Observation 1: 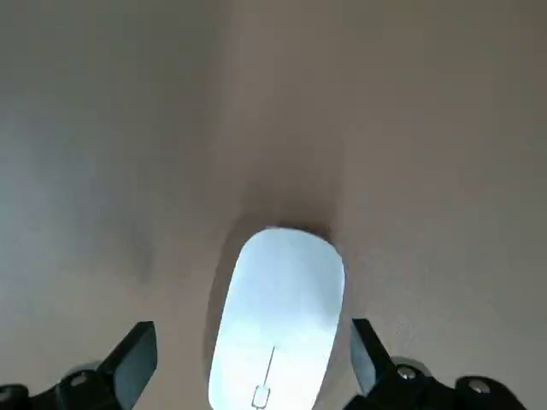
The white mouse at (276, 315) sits 16 cm from the camera.
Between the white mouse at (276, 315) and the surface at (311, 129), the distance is 10 cm.
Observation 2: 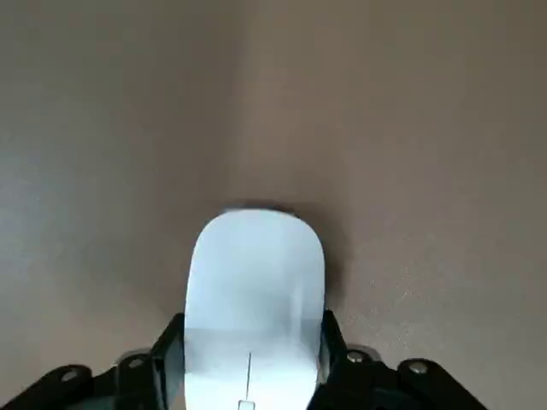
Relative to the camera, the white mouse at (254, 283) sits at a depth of 13 cm.
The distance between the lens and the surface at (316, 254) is 13 cm.
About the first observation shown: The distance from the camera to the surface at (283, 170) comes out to 17 cm.
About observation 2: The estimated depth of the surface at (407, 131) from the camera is 14 cm.
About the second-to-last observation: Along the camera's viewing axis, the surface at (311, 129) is 17 cm out.
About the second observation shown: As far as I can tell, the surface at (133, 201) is 15 cm from the camera.
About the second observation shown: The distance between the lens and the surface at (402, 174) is 15 cm.
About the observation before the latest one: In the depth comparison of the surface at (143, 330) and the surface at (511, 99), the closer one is the surface at (143, 330).
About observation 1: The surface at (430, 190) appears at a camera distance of 17 cm.
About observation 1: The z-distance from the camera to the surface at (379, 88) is 17 cm.
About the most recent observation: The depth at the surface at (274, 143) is 15 cm.
